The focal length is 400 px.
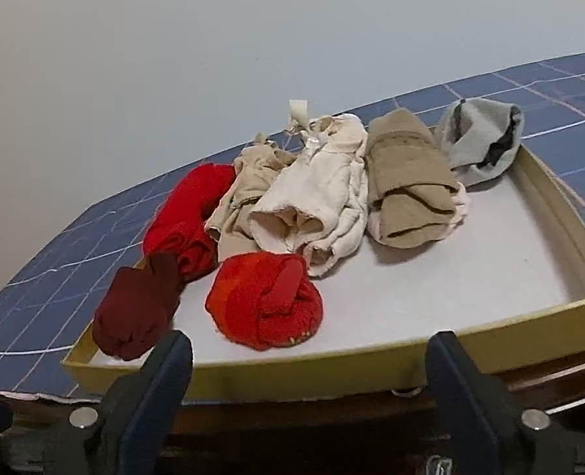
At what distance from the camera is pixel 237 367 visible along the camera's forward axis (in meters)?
0.172

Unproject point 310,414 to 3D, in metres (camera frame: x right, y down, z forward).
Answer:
(0.008, 0.082, 0.173)

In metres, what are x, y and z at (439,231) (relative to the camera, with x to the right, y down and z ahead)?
(0.086, -0.003, 0.225)

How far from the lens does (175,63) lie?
2.238ft

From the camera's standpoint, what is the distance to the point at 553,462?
55mm

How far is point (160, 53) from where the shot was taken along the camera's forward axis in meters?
0.673

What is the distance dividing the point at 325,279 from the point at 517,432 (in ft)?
0.624

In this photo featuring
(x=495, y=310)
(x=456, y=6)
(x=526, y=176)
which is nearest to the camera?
(x=495, y=310)

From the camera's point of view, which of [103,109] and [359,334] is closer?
[359,334]

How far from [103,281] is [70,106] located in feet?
1.667

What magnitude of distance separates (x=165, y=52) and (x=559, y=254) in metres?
0.714

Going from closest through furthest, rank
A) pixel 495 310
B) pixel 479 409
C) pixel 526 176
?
pixel 479 409 → pixel 495 310 → pixel 526 176

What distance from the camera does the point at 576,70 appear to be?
45.9 centimetres

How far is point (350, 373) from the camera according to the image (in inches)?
6.30

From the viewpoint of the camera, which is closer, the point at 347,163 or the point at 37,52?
the point at 347,163

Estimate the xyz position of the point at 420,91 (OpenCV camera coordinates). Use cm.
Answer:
(22.0, -25.2, 63.8)

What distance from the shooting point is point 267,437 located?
0.593ft

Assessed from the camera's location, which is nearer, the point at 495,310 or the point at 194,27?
the point at 495,310

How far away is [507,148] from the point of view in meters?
0.252

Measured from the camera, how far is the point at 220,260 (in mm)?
279

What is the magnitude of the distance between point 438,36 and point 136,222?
0.588 m

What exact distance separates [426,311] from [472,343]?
0.188ft

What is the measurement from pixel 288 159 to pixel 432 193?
0.457 feet
